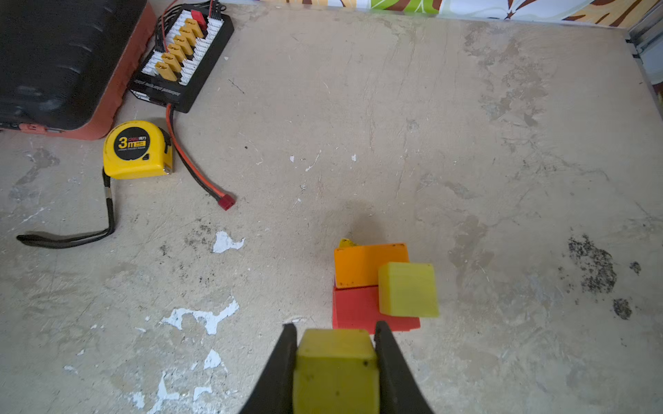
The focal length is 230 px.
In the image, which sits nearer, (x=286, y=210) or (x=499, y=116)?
(x=286, y=210)

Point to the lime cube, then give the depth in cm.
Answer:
(408,288), 14.4 cm

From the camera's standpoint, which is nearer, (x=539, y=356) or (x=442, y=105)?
(x=539, y=356)

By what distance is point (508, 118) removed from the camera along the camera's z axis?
0.298 metres

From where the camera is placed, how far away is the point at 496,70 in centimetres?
32.2

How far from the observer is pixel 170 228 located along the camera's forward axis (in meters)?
0.238

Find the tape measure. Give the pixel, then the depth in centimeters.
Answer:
(136, 150), 23.3 centimeters

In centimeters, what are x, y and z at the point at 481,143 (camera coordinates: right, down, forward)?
(18.4, -7.2, 28.5)

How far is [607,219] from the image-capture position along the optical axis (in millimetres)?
262

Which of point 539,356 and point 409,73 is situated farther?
point 409,73

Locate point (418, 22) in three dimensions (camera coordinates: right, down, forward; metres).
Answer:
(0.128, -0.254, 0.344)

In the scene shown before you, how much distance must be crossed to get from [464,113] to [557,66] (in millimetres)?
171

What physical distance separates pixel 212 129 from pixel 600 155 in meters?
0.473

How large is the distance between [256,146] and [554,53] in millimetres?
440

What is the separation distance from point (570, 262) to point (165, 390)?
409 mm

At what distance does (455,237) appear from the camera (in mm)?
248

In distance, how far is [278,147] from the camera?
10.63 inches

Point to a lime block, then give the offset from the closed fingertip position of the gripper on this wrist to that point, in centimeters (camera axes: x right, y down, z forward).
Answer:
(335, 373), offset (0.2, 0.1, -1.8)

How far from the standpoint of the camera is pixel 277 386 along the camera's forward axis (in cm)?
6.8

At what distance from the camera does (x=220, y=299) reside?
8.69 inches

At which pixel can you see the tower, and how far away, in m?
(370,273), 0.176 m
